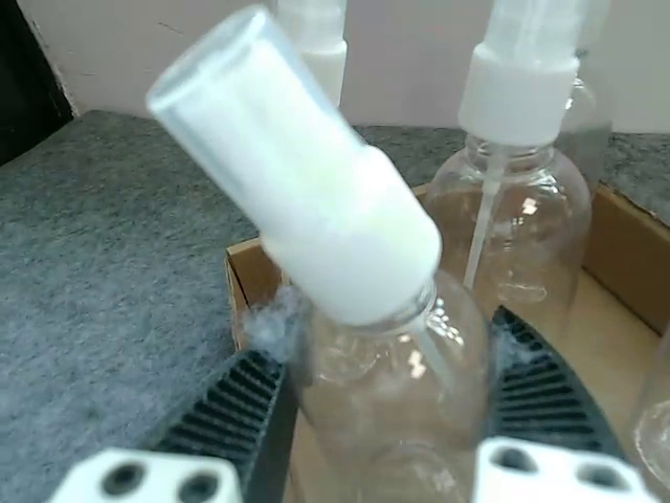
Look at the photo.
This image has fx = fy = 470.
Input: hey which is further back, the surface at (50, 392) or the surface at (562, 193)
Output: the surface at (50, 392)
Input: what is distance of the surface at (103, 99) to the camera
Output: 44.0 cm
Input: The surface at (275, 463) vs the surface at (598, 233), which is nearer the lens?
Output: the surface at (275, 463)
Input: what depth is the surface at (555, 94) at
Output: 9.1 cm
